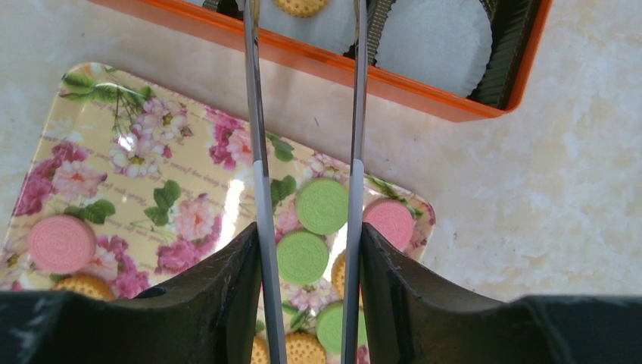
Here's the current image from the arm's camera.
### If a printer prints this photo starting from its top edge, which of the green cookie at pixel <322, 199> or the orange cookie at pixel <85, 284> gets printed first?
the green cookie

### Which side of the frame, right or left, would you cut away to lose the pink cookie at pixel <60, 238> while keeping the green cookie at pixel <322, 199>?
left

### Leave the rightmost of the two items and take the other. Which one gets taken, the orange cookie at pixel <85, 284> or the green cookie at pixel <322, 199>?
the orange cookie

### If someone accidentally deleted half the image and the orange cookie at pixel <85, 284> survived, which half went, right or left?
right

